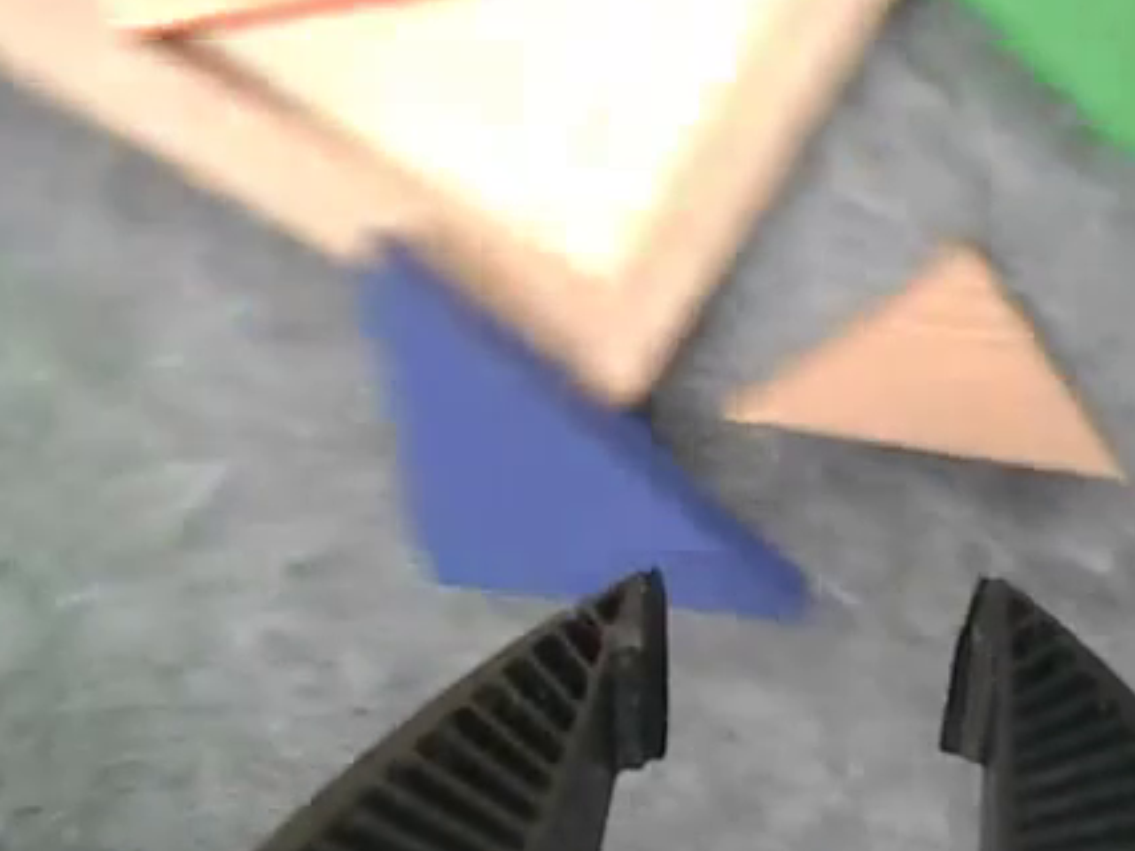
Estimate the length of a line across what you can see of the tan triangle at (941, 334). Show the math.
Actual size ≈ 2.4 cm
Opposite edges: (923, 450), (956, 248)
Apparent size = √((956 − 923)² + (450 − 248)²) = 205 px
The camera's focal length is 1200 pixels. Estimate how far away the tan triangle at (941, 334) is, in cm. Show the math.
Distance = focal length × actual size ÷ apparent size = 1200 × 2.4 ÷ 205 = 14.0 cm
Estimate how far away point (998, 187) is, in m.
0.146
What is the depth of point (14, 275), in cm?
14.6
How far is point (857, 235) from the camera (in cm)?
14.7
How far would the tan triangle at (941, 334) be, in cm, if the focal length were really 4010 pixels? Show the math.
Distance = focal length × actual size ÷ apparent size = 4010 × 2.4 ÷ 205 = 46.9 cm
